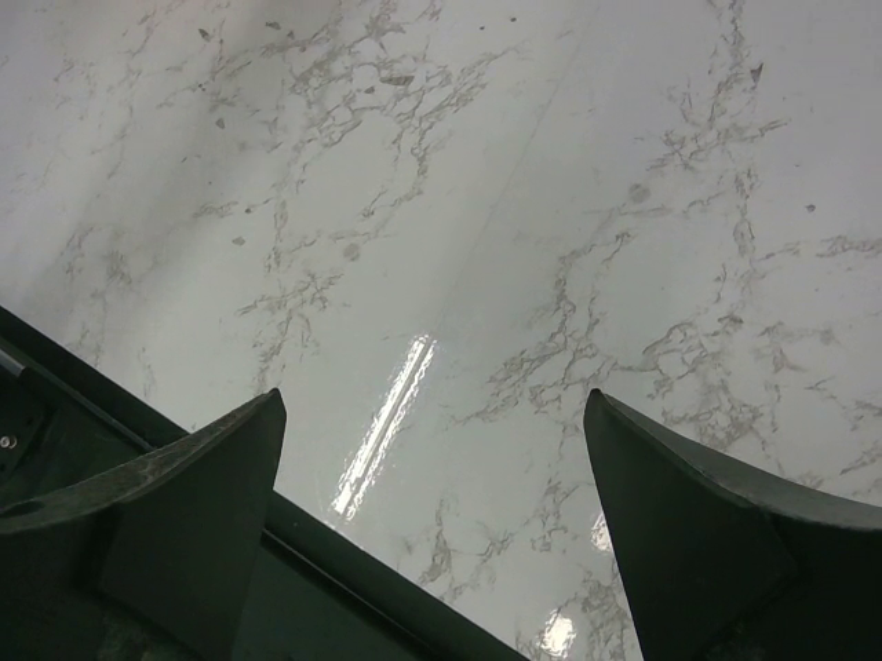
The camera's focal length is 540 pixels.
Q1. How far is the bare marble seen at (436, 219) beyond where the jaws currently end, along the gripper axis? Use cm. Format: JSON
A1. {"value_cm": 21.6}

Q2. How far apart sideways are the gripper tips and the bare marble seen at (436, 219), and in what direction? Use cm. Format: JSON Use signs: + is right.
A2. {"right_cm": 0.2}

